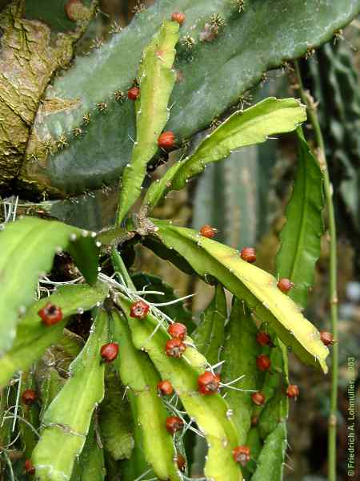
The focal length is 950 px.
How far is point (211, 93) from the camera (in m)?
0.747
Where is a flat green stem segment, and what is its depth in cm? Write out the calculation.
Location: (150, 111)
Edge pixels: (119, 223), (169, 22)
Size in the image = sqrt((169 - 119)^2 + (223 - 22)^2) = 207 px
Actual size: about 15.0 cm
Depth = focal length * actual size / size in the image = 950 * 15.0 / 207 = 68.8 cm
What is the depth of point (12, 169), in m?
0.748
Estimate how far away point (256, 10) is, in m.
0.752
